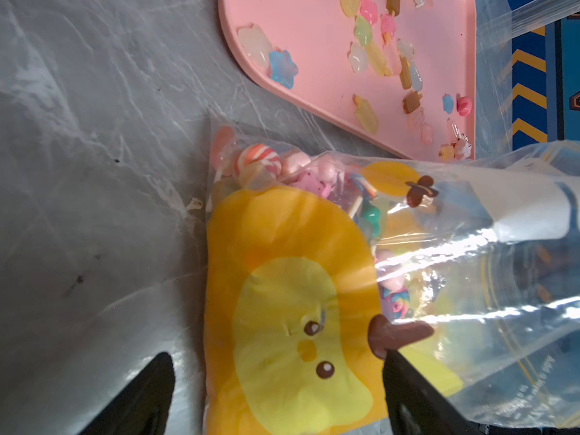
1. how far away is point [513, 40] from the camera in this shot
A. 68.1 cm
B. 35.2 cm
A.
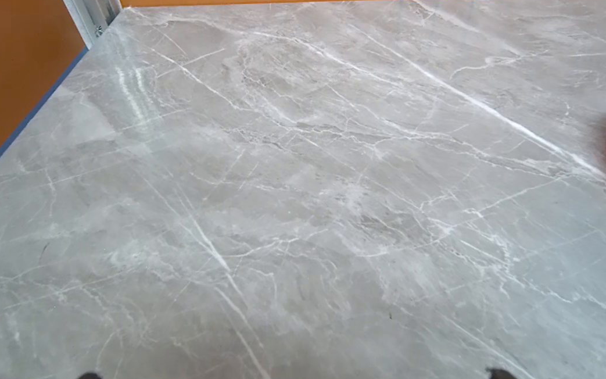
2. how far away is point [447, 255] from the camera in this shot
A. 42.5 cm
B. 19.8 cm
B.
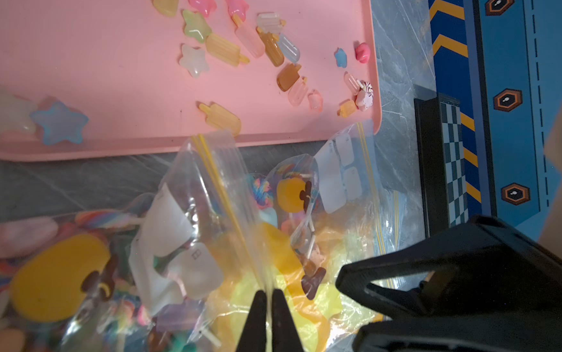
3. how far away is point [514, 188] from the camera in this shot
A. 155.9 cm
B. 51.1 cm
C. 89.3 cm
B.
